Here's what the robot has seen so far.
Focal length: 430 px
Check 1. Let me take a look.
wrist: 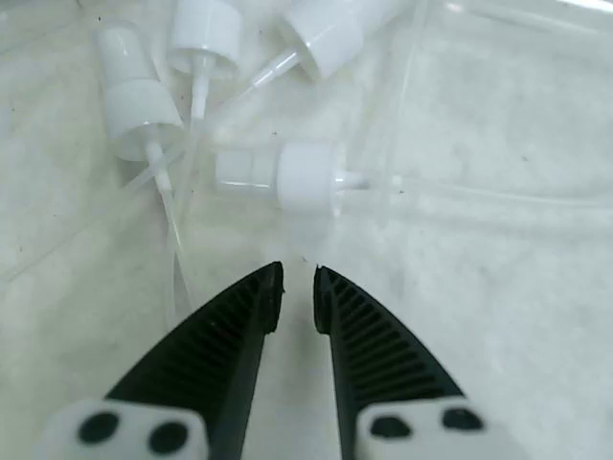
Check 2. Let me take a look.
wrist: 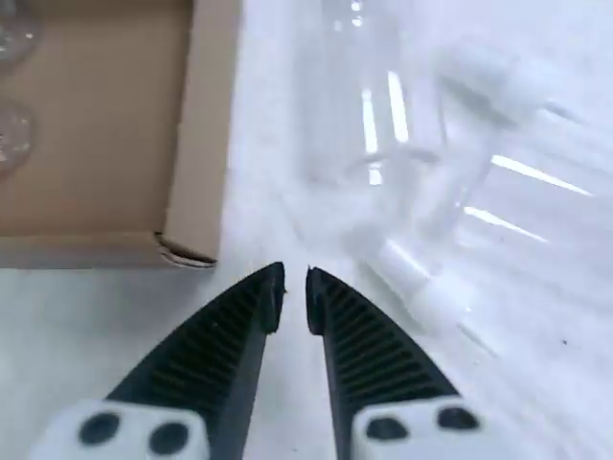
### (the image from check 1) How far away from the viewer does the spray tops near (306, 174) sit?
15.5 centimeters

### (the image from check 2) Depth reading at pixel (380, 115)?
19.8 centimeters

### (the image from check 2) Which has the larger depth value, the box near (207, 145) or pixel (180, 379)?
The box near (207, 145)

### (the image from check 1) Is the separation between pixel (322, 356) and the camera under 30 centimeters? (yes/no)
Yes

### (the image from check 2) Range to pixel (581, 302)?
17.0 centimeters

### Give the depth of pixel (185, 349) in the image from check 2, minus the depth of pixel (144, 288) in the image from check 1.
-7.1 centimeters

